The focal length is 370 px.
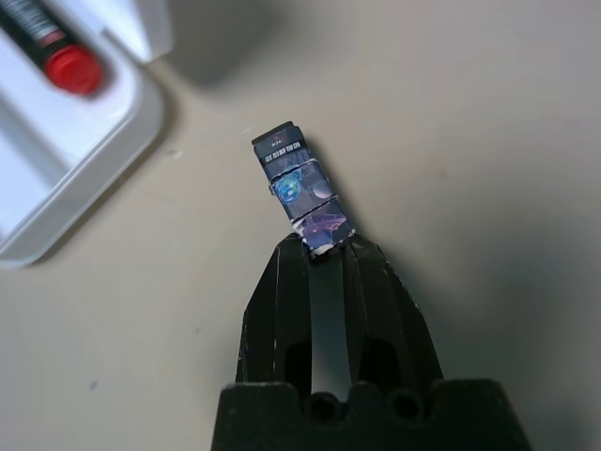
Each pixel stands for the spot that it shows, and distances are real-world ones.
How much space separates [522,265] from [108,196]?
14.8cm

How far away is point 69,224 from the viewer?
0.138 m

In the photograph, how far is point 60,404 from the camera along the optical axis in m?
0.131

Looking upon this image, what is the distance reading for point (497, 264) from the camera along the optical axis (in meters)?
0.120

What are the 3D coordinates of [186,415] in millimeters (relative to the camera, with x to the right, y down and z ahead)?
(-37, 65, 125)

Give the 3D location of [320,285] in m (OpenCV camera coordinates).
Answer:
(0.009, 0.020, 0.127)

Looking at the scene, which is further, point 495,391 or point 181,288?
point 181,288

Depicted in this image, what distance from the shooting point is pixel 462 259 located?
0.400 ft

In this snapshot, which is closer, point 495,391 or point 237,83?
point 495,391

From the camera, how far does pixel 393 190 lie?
0.128 meters

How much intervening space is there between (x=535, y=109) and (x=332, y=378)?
11.4cm

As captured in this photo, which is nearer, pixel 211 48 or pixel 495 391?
pixel 495 391

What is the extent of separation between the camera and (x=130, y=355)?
0.428 ft

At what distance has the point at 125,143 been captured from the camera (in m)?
0.135

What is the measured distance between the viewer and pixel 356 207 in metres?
0.129

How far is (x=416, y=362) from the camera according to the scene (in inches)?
3.00

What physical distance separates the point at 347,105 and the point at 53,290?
12.9 cm

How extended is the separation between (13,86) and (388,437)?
0.600 ft

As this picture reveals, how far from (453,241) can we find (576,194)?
42mm

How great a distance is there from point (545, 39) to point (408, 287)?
0.327 ft

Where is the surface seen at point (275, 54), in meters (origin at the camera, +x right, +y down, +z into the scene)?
(-0.008, -0.065, 0.142)
